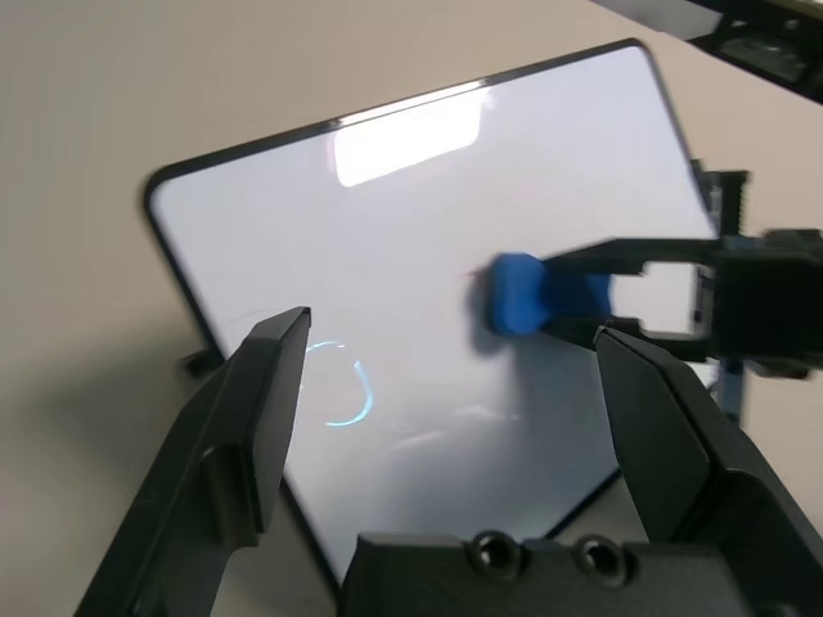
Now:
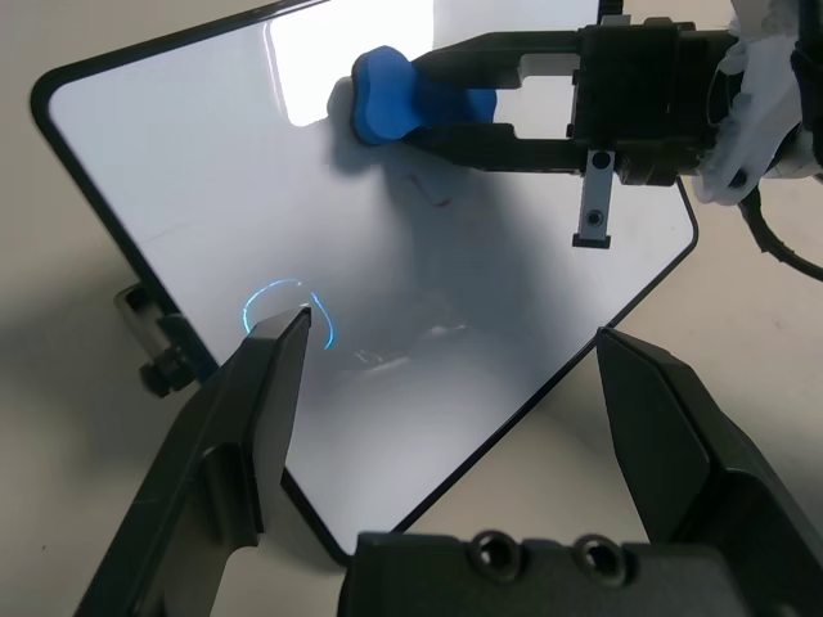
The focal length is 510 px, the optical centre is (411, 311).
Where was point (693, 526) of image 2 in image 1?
on the gripper
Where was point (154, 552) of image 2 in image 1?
on the gripper
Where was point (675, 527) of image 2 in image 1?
on the gripper
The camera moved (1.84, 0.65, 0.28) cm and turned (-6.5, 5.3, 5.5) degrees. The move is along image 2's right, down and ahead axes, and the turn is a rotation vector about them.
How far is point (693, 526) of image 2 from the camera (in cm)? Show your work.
Same point in image 1: it moves with the camera, so can't triangulate
Depth by eye ≈ 8.5 cm
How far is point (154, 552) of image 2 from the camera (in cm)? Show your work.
Same point in image 1: it moves with the camera, so can't triangulate
Depth by eye ≈ 6.1 cm
